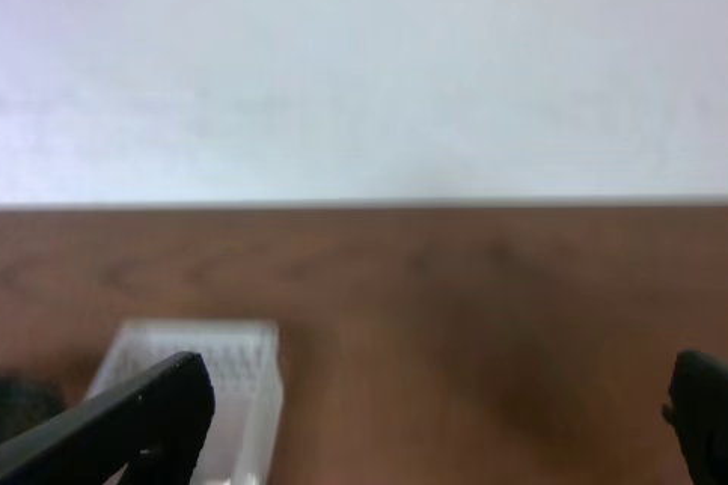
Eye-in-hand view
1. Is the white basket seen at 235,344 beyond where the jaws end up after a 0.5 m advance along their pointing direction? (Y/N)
N.
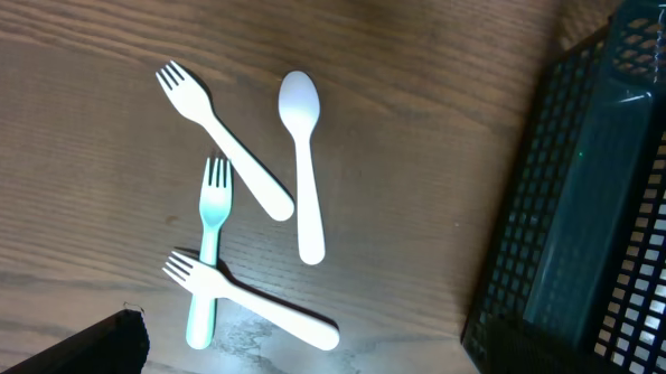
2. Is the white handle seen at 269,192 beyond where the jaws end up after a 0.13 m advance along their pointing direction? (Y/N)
Y.
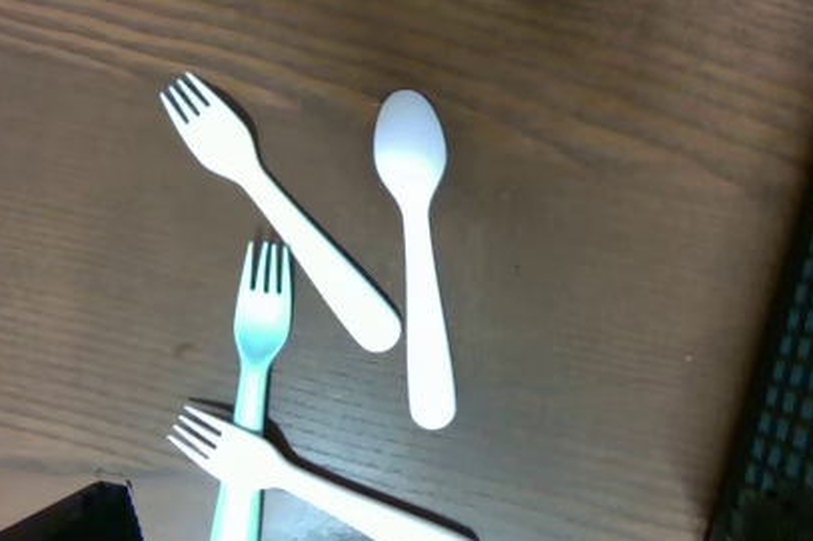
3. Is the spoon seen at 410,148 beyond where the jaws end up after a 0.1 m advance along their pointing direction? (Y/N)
Y.
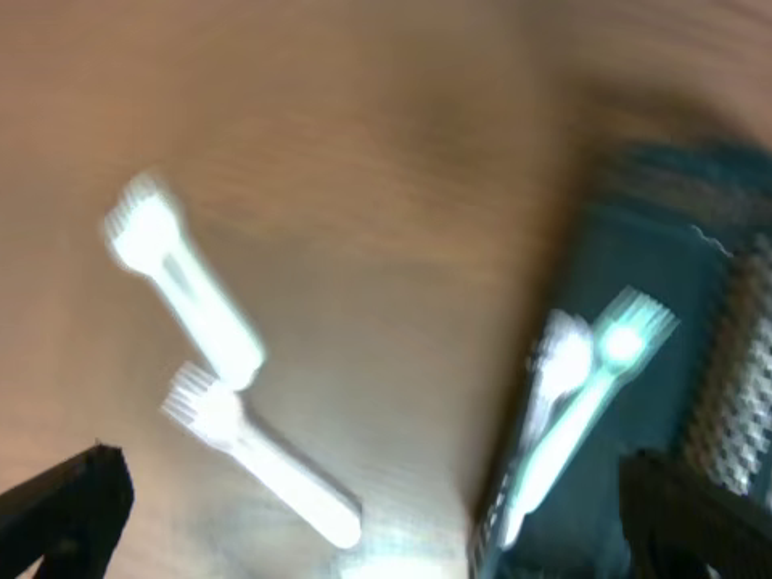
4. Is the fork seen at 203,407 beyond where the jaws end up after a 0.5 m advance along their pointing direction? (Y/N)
N.
